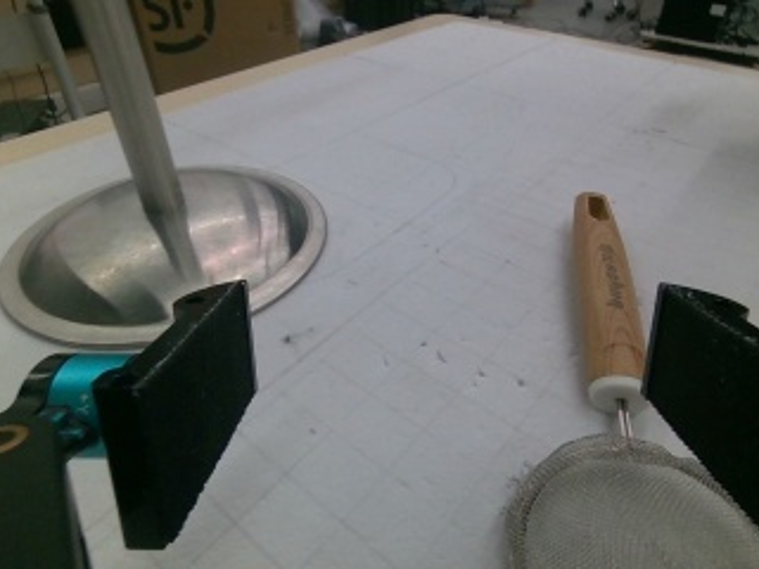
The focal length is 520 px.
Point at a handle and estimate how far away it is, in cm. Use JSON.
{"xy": [613, 330], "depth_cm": 18.3}
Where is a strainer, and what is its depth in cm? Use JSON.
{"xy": [622, 506], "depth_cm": 15.1}
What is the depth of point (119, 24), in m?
0.188
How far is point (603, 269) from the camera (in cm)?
20.8
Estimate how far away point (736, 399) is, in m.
0.077
